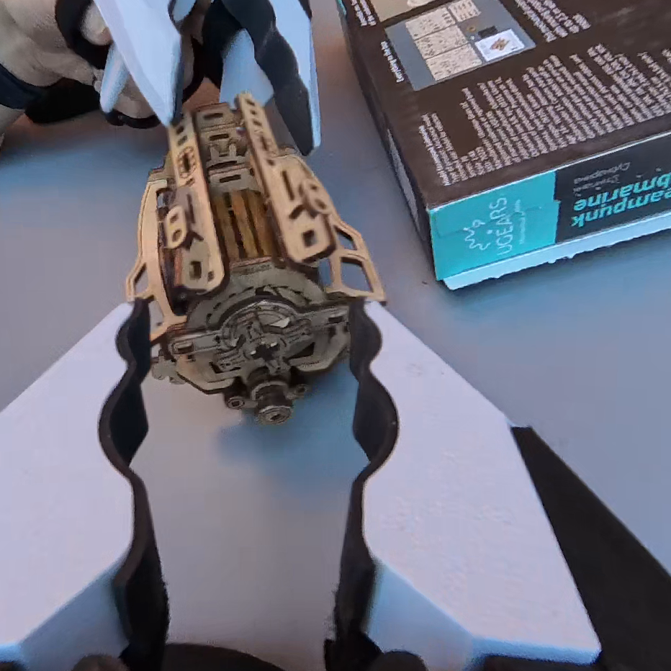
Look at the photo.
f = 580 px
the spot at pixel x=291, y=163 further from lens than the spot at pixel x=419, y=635 yes
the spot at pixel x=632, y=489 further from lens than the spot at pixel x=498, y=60 no
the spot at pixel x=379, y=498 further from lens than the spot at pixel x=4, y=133 no
